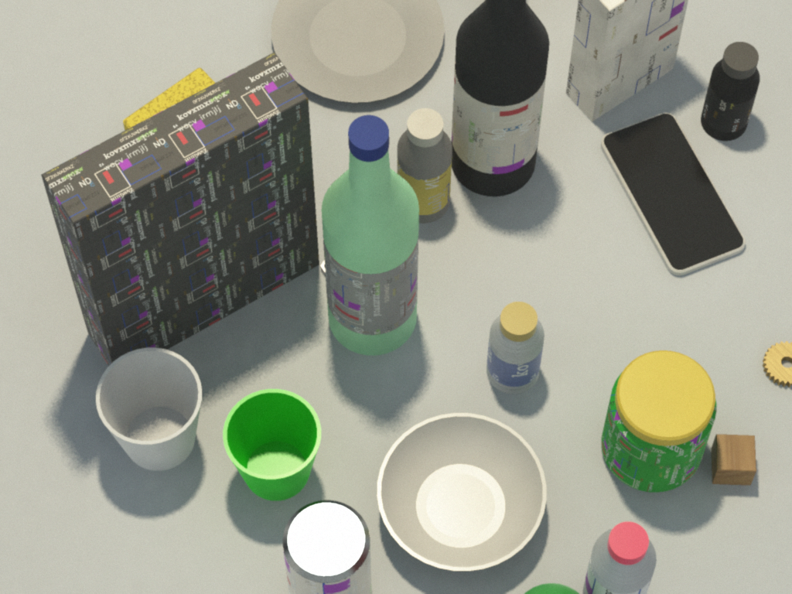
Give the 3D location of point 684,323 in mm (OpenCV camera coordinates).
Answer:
(246, 23, 1810)

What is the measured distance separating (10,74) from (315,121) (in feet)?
0.928

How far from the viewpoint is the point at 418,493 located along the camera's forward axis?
1735mm

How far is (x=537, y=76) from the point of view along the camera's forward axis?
171.7 centimetres

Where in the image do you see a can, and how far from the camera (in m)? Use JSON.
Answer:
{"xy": [327, 550], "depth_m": 1.588}

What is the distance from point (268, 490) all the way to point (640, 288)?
374 millimetres

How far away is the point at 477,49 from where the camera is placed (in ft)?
5.546

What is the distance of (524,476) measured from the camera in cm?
172.5

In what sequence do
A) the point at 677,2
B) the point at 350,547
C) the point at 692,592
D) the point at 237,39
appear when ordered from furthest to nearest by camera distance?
the point at 237,39
the point at 677,2
the point at 692,592
the point at 350,547

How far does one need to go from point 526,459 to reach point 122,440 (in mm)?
326

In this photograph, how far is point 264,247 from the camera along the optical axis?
68.90 inches

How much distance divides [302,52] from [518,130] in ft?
0.834

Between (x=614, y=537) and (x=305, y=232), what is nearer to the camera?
(x=614, y=537)

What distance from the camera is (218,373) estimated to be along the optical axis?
1.788 m

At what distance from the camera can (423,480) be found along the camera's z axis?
1.740 m

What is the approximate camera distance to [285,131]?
1.614 meters

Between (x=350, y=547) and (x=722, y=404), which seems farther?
(x=722, y=404)

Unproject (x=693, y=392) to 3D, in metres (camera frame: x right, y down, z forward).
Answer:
(0.233, 0.075, 1.661)
